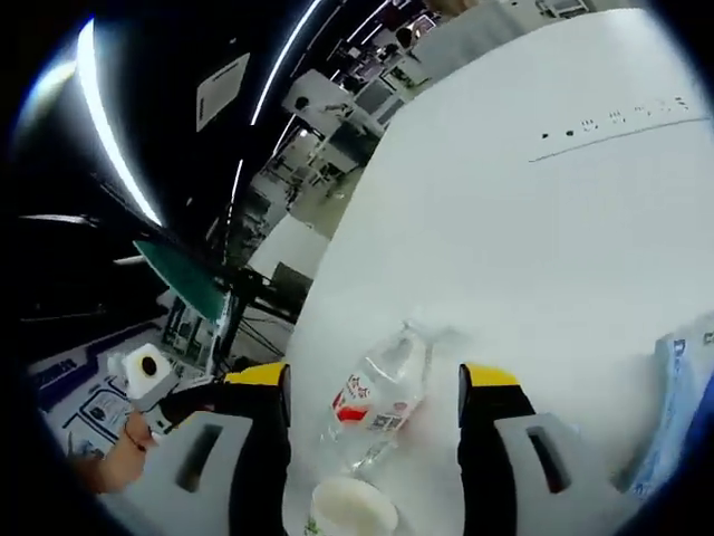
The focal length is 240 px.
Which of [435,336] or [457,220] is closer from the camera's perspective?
[435,336]

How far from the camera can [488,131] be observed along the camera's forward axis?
10.93 inches

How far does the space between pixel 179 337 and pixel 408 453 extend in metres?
4.840

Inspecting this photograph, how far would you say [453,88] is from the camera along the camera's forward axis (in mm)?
476

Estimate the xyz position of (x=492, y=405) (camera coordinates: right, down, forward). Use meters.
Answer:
(0.047, 0.055, 0.068)

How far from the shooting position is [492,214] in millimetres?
211

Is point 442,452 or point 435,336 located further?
point 435,336

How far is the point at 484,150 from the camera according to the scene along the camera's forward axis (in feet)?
0.877

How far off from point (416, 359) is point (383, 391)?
35mm

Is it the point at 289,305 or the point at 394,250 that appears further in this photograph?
the point at 289,305

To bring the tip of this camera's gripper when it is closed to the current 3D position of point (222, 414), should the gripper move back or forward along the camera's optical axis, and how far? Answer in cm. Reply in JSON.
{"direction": "back", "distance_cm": 7.4}

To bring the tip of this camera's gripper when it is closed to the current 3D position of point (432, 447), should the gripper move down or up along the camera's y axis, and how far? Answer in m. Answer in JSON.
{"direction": "down", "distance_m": 0.090}

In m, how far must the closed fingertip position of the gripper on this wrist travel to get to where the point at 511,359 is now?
0.089

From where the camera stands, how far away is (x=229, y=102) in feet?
8.344

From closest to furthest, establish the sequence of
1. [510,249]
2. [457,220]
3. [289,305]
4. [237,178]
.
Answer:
[510,249] → [457,220] → [289,305] → [237,178]

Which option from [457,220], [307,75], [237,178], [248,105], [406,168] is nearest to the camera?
[457,220]

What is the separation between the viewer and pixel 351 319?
0.321 m

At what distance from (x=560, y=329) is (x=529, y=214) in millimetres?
108

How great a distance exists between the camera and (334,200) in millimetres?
4048

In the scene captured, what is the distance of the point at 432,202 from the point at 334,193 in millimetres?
4228

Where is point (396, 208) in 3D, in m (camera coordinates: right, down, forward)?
(0.044, -0.086, 0.380)

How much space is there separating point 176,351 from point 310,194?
4.265m

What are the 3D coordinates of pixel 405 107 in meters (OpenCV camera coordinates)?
(0.130, -0.556, 0.723)

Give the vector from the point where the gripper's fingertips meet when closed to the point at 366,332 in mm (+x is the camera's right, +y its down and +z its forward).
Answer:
(-15, 33, 153)

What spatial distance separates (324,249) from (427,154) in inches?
69.54

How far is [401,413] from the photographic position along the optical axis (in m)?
0.148

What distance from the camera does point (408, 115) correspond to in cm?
63.3
